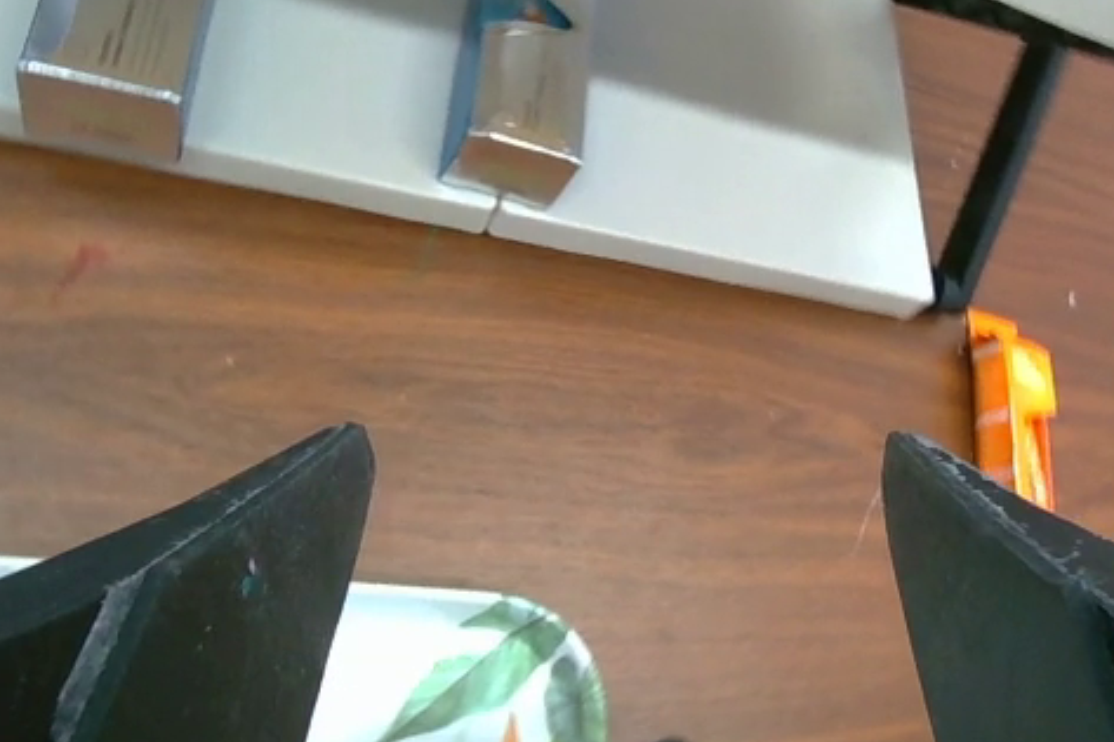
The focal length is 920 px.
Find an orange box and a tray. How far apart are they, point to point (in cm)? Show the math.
Orange box: at (1013, 368), depth: about 47.6 cm
Tray: at (448, 681), depth: about 32.8 cm
Gap across the image: about 27.7 cm
Depth gap = 47.6 - 32.8 = 14.8 cm
Total distance = sqrt(gap across the image^2 + depth gap^2) = sqrt(27.7^2 + 14.8^2) = 31.4 cm
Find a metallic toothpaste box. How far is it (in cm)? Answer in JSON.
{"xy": [107, 67], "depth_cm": 29.4}
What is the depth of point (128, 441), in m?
0.318
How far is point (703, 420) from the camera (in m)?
0.420
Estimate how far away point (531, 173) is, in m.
0.369
